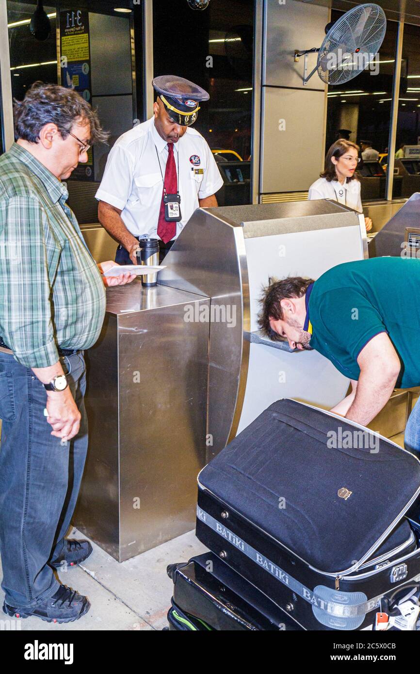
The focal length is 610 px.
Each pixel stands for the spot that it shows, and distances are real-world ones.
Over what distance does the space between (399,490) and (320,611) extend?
294 millimetres

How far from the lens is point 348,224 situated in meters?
2.39

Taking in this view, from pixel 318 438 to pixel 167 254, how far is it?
1.18 meters

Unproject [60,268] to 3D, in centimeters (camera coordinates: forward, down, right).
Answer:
(170, -19, -42)

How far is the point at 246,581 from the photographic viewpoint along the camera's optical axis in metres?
1.45

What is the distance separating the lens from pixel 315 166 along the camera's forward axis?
557cm

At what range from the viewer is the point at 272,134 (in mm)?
5113

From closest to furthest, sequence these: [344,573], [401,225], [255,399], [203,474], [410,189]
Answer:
1. [344,573]
2. [203,474]
3. [255,399]
4. [401,225]
5. [410,189]

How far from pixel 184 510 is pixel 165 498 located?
4.9 inches

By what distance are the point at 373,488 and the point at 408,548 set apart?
152 mm

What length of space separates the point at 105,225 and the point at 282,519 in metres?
1.77

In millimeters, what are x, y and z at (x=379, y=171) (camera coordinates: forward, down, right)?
(6441, -1749, 1795)

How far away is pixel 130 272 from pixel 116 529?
3.07 ft

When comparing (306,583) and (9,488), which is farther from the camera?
(9,488)

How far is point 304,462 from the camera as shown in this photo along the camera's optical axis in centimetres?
138

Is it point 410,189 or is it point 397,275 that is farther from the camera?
point 410,189

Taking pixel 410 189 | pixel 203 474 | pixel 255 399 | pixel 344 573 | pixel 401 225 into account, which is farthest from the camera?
pixel 410 189

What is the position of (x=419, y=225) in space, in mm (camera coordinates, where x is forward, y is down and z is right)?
(2654, -486, 910)

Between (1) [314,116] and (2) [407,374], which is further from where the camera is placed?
(1) [314,116]

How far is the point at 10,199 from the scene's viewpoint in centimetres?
154

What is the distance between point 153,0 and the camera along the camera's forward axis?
4.20 metres

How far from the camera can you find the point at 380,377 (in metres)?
1.59
